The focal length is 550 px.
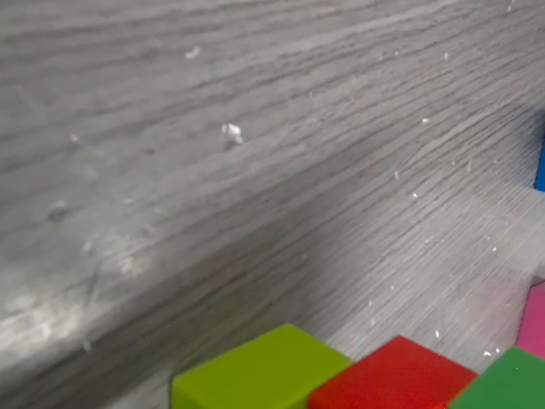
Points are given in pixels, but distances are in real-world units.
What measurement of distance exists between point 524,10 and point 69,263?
154 mm

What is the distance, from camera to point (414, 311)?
16.4 cm

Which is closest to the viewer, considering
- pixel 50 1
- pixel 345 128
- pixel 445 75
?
pixel 50 1

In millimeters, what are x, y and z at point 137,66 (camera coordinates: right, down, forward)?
(-19, -18, 78)

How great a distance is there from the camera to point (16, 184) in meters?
0.07

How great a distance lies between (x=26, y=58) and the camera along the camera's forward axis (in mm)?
67

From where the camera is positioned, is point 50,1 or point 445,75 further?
point 445,75

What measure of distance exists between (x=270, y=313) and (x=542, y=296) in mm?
188

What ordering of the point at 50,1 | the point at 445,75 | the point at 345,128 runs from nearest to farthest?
the point at 50,1, the point at 345,128, the point at 445,75

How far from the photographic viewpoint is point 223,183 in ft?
0.31

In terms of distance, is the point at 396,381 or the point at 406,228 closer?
the point at 396,381

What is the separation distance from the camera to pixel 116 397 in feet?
0.30

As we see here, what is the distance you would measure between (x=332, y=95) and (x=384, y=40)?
19 mm

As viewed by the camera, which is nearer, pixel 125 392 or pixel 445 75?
pixel 125 392

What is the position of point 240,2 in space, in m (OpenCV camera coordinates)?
(-0.005, -0.030, 0.088)

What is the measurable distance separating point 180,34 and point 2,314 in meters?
0.04

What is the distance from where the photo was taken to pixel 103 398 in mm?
89

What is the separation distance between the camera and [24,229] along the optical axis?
7.3 cm

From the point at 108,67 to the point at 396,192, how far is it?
0.08 metres

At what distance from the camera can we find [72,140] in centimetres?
7.4

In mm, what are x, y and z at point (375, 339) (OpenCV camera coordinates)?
(29, 35, 150)

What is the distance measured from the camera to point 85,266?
8.1 cm
